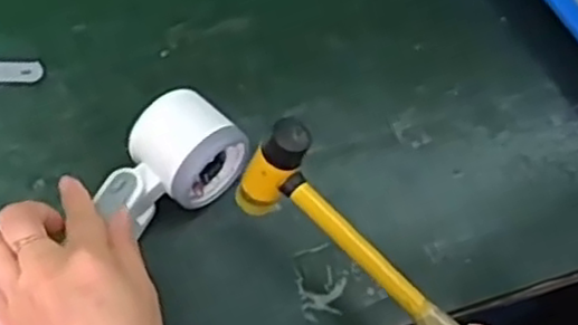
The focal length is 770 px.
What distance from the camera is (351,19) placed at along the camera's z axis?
1.909 feet

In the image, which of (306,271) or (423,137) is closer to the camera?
(306,271)

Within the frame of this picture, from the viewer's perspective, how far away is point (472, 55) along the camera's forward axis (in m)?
0.57

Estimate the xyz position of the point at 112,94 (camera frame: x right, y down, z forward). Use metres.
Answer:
(-0.121, -0.046, 0.542)

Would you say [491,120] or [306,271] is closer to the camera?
[306,271]

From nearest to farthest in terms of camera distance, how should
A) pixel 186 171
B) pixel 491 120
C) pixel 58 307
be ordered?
pixel 58 307 < pixel 186 171 < pixel 491 120

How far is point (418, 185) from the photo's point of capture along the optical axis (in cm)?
51.2

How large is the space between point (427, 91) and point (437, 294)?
0.499ft

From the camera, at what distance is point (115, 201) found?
45.1 centimetres

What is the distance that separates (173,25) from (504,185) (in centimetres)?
26.0

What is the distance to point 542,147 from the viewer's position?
53.3cm

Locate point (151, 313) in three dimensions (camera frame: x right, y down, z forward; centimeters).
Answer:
(-7.1, 7.9, 40.3)

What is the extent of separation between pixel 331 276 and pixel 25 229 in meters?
0.19

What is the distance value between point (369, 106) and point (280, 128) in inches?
5.80

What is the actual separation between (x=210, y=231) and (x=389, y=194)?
11.9cm

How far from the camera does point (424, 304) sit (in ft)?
1.37

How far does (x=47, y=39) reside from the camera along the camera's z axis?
1.834 ft

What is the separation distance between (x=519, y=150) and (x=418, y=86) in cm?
8.4

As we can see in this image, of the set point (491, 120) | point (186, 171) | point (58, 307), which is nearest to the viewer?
point (58, 307)

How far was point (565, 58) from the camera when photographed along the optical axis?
55.9 centimetres

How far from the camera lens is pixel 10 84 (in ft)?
1.78

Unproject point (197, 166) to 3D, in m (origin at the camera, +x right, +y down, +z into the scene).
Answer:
(-0.055, 0.003, 0.470)

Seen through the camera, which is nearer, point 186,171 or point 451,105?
point 186,171
